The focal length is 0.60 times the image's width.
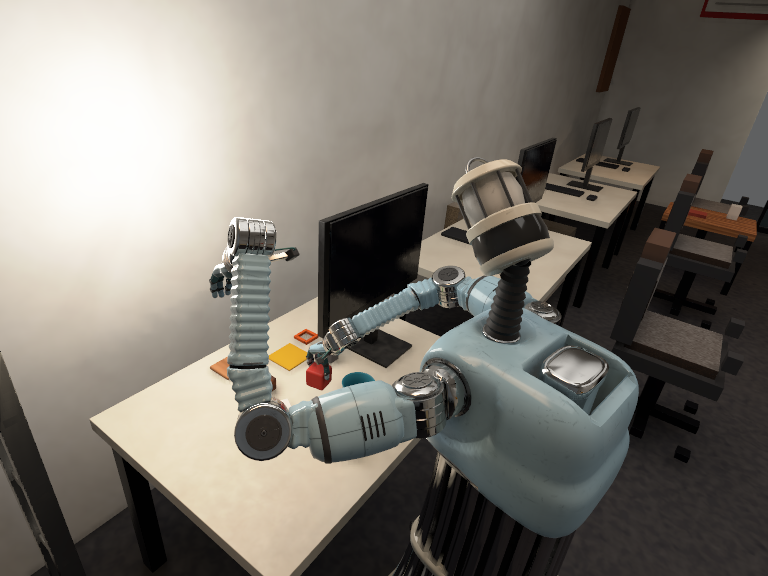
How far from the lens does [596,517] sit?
2.10 metres

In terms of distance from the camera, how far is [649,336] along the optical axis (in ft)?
7.84

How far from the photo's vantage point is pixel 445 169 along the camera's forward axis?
331.8 centimetres

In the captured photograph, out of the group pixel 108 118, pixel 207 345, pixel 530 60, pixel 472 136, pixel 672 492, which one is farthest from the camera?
pixel 530 60

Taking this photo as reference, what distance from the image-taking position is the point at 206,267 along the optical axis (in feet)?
6.22

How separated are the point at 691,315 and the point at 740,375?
77.6 centimetres

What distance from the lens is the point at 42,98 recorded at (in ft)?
4.14

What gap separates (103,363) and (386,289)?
1.04 meters

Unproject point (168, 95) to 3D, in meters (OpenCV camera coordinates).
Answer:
(-0.701, -0.627, 1.539)

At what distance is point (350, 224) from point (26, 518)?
139.2cm

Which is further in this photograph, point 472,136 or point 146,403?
point 472,136

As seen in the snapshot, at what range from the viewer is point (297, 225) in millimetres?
2254

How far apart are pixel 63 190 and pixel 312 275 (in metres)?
1.25

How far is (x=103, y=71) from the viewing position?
1361 millimetres

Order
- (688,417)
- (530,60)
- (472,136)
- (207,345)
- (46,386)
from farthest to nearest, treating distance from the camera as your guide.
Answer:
(530,60) → (472,136) → (688,417) → (207,345) → (46,386)

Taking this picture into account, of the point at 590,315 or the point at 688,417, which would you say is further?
the point at 590,315

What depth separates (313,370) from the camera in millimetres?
1386

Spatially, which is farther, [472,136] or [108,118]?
[472,136]

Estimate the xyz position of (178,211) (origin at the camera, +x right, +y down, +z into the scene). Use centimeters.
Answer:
(-74.3, -27.7, 170.9)

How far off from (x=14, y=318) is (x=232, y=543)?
930 millimetres

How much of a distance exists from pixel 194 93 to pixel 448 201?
222.7 centimetres

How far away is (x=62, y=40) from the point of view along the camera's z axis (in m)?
1.26

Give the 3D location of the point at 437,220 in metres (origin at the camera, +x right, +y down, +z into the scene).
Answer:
(0.394, -0.498, 3.484)
